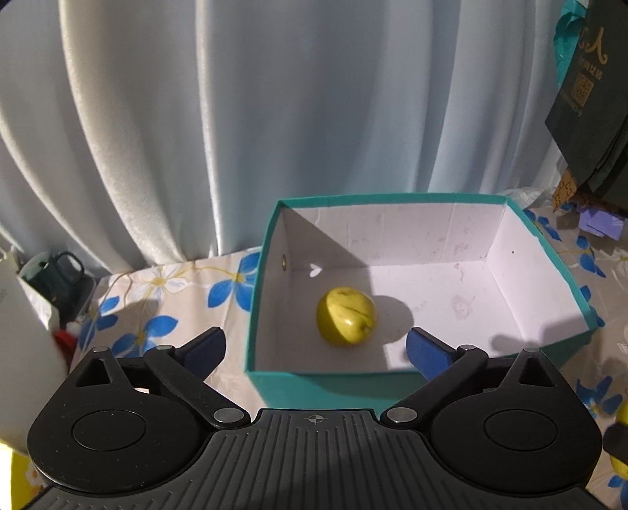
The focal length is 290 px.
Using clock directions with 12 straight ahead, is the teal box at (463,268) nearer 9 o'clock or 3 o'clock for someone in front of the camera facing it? 9 o'clock
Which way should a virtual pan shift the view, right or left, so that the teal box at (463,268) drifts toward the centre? right
